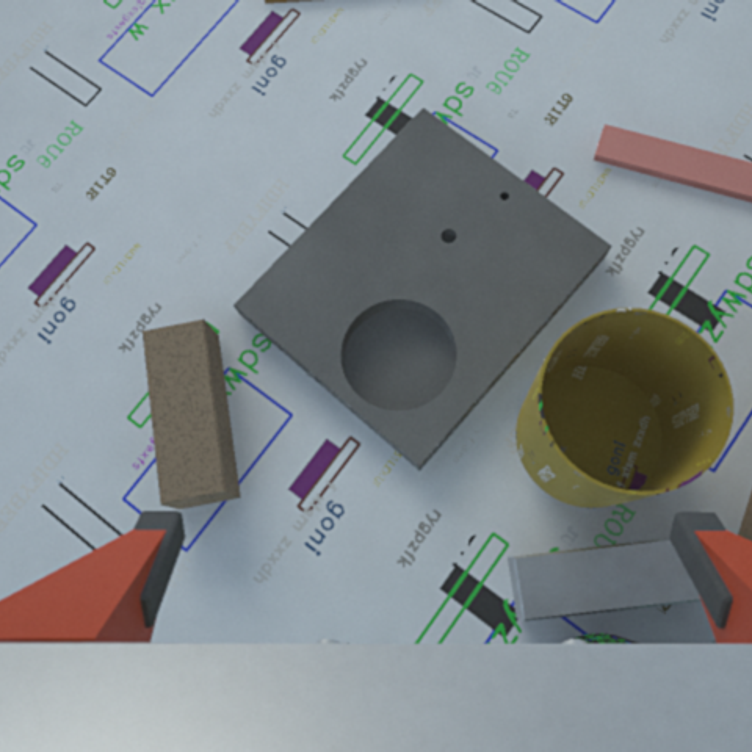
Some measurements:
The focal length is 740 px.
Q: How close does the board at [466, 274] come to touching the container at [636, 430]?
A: 13 mm
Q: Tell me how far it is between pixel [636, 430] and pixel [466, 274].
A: 95 mm
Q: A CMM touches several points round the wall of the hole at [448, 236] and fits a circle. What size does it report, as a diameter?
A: 7 mm
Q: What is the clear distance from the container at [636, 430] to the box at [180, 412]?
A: 116 mm
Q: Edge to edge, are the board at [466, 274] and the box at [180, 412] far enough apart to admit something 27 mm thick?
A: no
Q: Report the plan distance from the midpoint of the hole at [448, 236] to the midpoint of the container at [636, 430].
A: 103 mm
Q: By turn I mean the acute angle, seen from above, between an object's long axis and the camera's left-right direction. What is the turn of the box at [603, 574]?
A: 6 deg
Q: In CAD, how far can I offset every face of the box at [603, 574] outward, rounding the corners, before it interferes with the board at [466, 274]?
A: 49 mm
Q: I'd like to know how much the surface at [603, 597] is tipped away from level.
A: 0 deg
